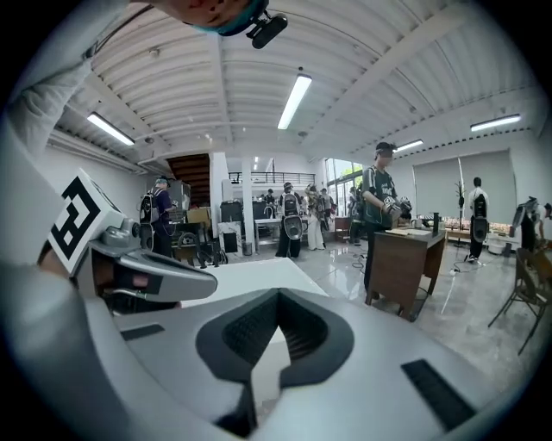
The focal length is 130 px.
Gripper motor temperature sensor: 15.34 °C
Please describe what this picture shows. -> A wide-angle view over a grey gripper shows a bright, white-walled indoor workspace in which several people are standing, some at desks or tables.
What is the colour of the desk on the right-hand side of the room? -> The desk is brown.
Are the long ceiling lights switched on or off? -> Switched on.
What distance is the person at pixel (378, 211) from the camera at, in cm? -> about 117 centimetres
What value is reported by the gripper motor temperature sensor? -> 15.34 °C.
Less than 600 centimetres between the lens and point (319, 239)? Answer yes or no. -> yes
